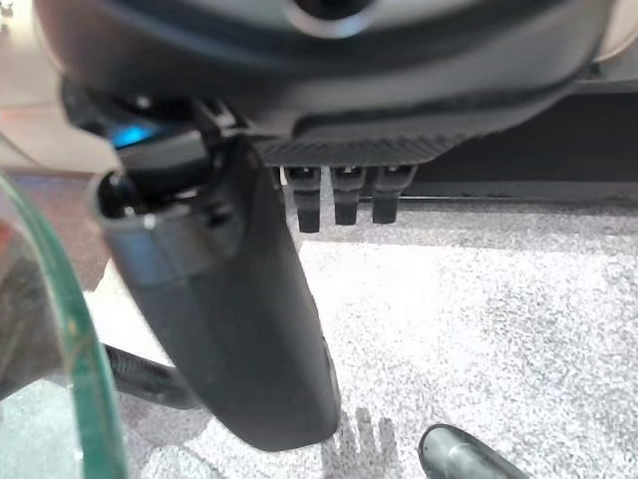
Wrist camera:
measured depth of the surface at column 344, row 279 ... 48 cm
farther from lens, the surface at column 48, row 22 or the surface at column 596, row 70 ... the surface at column 596, row 70
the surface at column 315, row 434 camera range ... 10 cm
